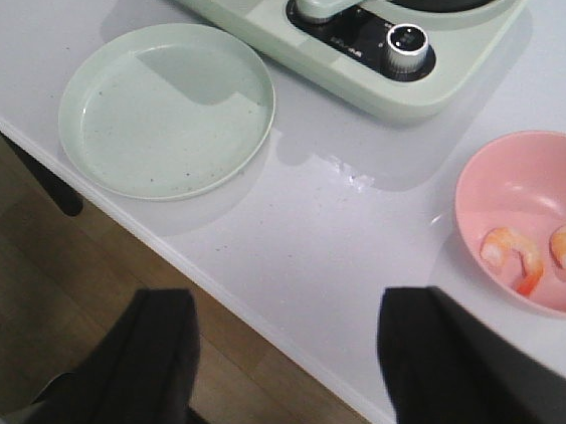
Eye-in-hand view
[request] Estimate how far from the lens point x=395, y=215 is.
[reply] Close to 40.0 centimeters.
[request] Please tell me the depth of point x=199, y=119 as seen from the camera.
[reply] Maybe 43.5 centimeters.
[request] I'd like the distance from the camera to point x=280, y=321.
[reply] Depth: 36.6 centimeters.
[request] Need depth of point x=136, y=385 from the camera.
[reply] That's 8.2 centimeters.
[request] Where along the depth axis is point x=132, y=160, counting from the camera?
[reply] 41.8 centimeters or so.
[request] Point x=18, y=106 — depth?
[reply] Depth: 45.3 centimeters.
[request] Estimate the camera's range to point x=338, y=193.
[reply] Roughly 40.8 centimeters from the viewpoint.
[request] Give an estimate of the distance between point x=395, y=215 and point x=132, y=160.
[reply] About 22.4 centimeters, straight-line.
